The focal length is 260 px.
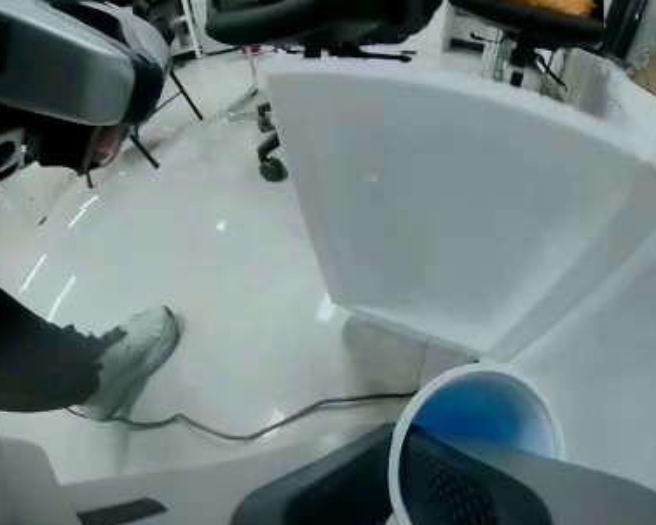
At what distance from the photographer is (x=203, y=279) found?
634mm

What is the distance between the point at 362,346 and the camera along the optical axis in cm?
46.3

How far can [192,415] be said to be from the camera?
1.480ft

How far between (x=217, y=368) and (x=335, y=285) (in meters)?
0.292

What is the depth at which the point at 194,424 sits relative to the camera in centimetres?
44.1

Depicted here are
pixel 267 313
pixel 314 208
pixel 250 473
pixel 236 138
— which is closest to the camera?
pixel 314 208

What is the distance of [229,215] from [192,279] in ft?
0.684

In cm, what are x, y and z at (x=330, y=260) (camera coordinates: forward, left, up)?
(38.3, -0.3, 0.3)

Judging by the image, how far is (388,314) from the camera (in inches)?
16.56

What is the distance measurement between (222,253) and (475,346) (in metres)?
0.605

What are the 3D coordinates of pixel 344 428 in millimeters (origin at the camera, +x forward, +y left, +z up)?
(386, -14, -270)

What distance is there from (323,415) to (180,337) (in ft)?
1.169

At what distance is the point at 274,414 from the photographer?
0.424 m

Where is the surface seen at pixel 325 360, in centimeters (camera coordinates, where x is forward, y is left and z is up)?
(46.2, 1.0, -17.5)

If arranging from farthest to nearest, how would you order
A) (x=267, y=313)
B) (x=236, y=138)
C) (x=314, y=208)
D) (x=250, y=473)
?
1. (x=236, y=138)
2. (x=267, y=313)
3. (x=250, y=473)
4. (x=314, y=208)

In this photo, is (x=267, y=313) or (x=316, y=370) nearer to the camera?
(x=316, y=370)

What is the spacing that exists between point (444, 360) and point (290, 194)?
0.591 m

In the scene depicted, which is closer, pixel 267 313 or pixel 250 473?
pixel 250 473

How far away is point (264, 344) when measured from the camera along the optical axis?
1.657 feet

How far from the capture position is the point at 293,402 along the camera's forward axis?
0.429 meters

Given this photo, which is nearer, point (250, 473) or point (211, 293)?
point (250, 473)

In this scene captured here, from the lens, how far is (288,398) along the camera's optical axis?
435mm

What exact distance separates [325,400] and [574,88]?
5.399ft
